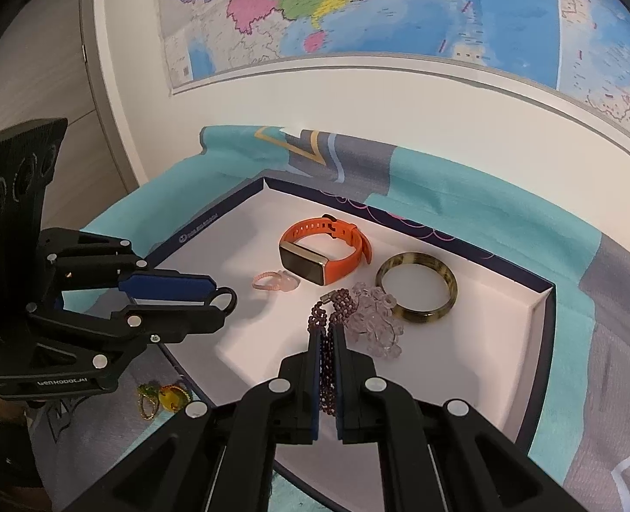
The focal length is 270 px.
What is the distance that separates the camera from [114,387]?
3.18 inches

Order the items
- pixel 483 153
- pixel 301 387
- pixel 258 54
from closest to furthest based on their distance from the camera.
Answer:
1. pixel 301 387
2. pixel 483 153
3. pixel 258 54

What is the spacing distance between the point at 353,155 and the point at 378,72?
0.109m

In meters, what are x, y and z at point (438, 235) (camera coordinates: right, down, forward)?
(0.094, -0.017, 0.185)

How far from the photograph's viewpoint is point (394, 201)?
0.274m

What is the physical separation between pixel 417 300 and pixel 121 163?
1.452 metres

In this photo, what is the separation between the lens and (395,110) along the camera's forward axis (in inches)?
10.09

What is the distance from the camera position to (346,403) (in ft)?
0.236

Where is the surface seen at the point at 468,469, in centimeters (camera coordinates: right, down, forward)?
(3.5, 5.0, 3.9)

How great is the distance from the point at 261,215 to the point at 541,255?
0.981ft

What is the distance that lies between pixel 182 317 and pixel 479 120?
0.966 ft

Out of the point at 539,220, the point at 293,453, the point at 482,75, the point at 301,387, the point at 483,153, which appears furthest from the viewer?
the point at 483,153

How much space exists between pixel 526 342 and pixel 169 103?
0.865m

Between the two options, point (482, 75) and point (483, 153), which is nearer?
point (482, 75)

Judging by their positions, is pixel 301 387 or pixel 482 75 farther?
pixel 482 75

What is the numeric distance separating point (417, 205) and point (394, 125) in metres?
0.098

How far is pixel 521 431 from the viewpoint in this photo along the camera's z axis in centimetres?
8.3

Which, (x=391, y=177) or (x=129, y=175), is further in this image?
(x=129, y=175)

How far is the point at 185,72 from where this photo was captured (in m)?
0.449

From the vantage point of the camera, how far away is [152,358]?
164 millimetres

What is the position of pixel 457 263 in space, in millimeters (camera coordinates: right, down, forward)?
(109, 5, 183)

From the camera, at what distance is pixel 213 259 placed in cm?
23.0

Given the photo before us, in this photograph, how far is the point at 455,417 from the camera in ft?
0.185
